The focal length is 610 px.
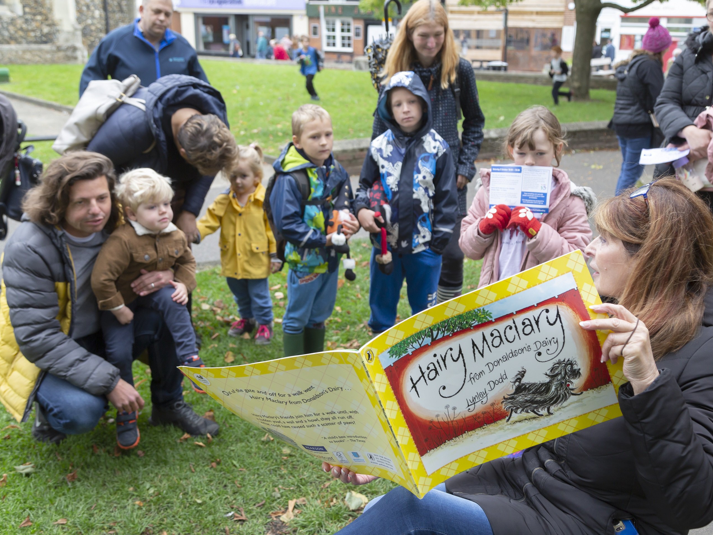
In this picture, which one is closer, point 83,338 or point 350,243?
point 83,338

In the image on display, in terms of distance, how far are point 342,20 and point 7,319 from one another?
162 feet

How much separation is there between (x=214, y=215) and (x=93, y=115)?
1.29 metres

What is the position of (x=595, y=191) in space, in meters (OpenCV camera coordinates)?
(3.46, -1.10, 8.87)

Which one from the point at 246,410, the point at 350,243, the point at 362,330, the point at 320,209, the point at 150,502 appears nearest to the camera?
the point at 246,410

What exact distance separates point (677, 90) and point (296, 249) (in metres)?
2.94

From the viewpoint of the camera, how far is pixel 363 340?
15.2ft

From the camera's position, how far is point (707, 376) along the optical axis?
155 cm

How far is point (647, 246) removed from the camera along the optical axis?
5.49ft

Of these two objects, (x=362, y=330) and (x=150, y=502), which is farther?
(x=362, y=330)

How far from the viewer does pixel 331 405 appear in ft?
5.30

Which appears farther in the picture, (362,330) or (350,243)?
(350,243)

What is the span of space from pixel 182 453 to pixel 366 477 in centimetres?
169

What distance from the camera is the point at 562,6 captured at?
42.3 meters

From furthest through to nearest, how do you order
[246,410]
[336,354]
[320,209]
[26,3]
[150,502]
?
[26,3] → [320,209] → [150,502] → [246,410] → [336,354]

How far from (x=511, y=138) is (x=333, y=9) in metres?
48.8

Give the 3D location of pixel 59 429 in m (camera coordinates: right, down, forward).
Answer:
(-1.46, 0.80, 3.02)

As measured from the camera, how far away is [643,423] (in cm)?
144

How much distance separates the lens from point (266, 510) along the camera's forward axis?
2.96 meters

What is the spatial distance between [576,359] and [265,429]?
0.94 m

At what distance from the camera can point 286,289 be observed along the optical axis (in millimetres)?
5623

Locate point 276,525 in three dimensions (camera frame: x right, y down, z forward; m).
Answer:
(-0.37, 1.21, 2.87)

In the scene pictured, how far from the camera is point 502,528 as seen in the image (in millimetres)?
1714
